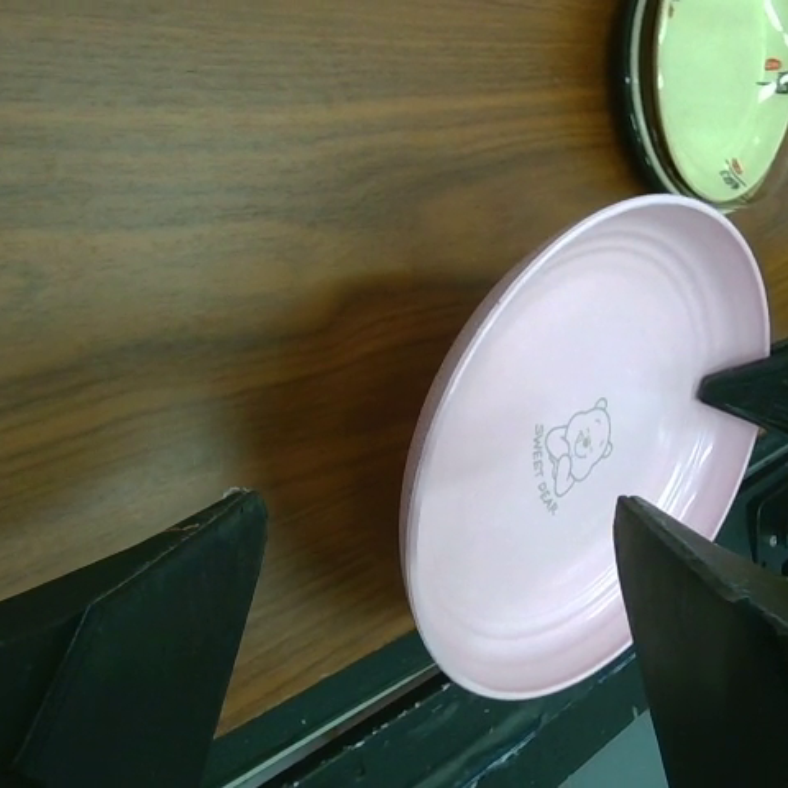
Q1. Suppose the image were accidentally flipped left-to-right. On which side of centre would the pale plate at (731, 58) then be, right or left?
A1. left

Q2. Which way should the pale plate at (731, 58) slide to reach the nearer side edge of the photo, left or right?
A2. right

